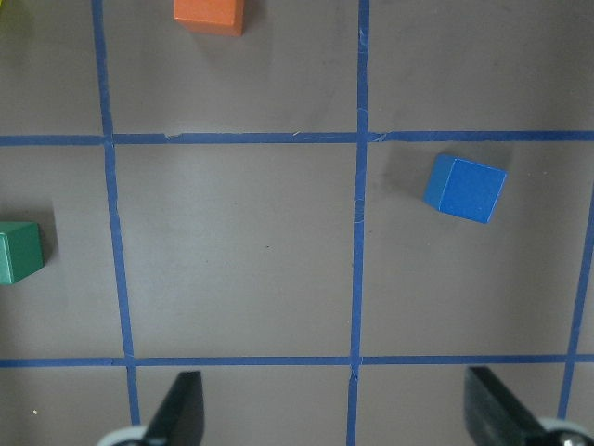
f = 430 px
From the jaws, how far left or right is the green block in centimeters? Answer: left 27.6
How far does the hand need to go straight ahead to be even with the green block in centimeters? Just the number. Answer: 24.9
